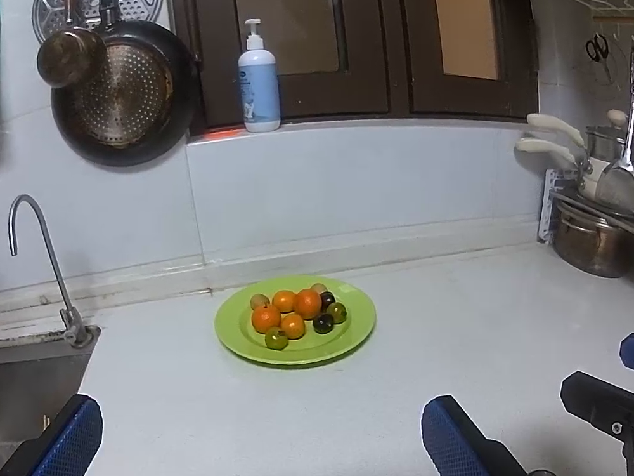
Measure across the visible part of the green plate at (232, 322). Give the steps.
Real span ~ 21.6 cm
Opposite edges: (215, 320), (375, 320)
Apparent span = 375 - 215 = 160 px
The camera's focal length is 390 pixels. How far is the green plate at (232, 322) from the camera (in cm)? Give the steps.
Distance = focal length * real span / apparent span = 390 * 21.6 / 160 = 52.6 cm
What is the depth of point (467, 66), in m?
0.610
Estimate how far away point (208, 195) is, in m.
0.602
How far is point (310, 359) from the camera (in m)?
0.438
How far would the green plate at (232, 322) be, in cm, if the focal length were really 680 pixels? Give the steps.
Distance = focal length * real span / apparent span = 680 * 21.6 / 160 = 91.8 cm
